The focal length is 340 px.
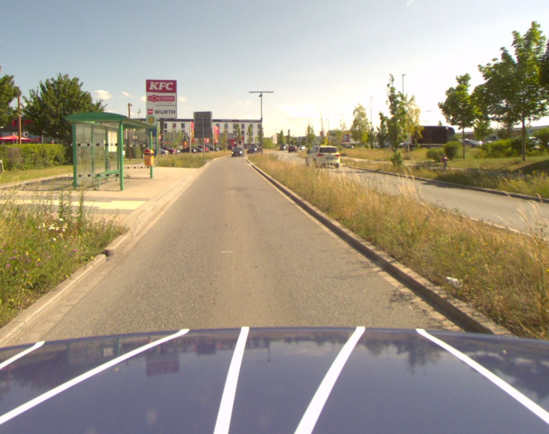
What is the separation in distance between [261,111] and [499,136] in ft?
73.1

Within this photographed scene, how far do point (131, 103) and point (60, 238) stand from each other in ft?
106

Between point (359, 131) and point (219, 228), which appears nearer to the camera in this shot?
point (219, 228)

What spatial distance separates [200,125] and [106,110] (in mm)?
19822

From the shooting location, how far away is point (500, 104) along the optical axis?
21274 millimetres

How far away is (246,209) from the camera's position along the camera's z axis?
9429 millimetres

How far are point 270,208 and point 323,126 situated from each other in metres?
31.3

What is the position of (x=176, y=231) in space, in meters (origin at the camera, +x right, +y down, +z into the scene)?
(-2.12, 0.30, 7.27)

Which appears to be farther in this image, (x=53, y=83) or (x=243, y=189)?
(x=53, y=83)

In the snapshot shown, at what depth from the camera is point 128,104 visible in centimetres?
3235

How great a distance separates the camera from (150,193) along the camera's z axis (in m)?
11.3

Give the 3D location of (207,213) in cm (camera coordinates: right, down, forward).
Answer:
(-183, -10, 905)

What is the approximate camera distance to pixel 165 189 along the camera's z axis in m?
12.4

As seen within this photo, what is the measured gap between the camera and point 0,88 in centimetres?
1313

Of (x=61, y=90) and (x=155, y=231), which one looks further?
(x=61, y=90)

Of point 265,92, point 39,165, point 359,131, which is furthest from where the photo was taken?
point 359,131

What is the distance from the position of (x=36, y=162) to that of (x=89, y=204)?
1369 centimetres

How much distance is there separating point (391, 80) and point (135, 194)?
17.5 metres

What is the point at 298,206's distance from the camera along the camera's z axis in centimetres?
958

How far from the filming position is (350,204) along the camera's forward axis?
733 centimetres

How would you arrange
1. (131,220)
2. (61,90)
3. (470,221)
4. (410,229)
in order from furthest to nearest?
(61,90), (470,221), (131,220), (410,229)

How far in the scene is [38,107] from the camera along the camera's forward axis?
67.3ft

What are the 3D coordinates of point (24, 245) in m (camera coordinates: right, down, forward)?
(-3.87, 0.44, 5.08)
